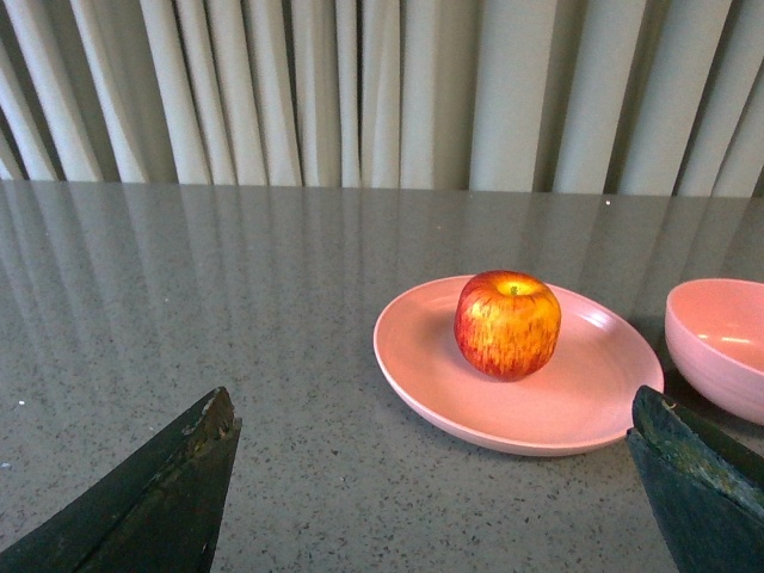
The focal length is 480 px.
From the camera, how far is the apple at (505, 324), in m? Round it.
Approx. 0.30 meters
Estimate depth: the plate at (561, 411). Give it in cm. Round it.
Approx. 31 centimeters
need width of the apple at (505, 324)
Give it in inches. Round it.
Approx. 3 inches
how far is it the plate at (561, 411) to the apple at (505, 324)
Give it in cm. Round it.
Approx. 7 centimeters
